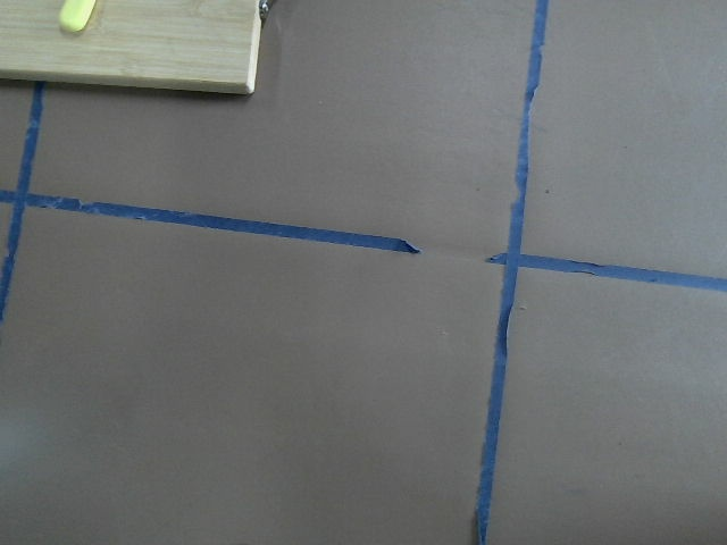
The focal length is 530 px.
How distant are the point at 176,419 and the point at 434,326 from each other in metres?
0.21

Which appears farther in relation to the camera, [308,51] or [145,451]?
[308,51]

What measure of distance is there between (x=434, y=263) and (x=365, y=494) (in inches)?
7.25

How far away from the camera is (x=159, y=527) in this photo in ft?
1.30

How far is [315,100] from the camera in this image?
424 millimetres

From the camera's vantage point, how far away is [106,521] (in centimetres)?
39.7

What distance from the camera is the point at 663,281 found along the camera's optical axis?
0.41 meters

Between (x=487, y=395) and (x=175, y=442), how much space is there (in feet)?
0.80

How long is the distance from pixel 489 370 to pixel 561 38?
10.88 inches

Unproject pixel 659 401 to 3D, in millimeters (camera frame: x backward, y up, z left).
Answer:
(-404, -101, -227)

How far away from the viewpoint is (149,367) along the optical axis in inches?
16.03

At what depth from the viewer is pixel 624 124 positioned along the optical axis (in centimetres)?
42.3

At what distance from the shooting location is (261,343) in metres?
0.41

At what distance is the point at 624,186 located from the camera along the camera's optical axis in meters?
0.42

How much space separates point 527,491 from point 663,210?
0.24 metres

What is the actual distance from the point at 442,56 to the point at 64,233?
0.34m

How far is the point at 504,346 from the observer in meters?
0.41

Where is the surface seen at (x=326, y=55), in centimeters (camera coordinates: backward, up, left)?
(-42.7, 17.6, 3.1)

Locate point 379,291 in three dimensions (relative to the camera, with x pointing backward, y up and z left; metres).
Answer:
(-0.412, -0.016, -0.012)
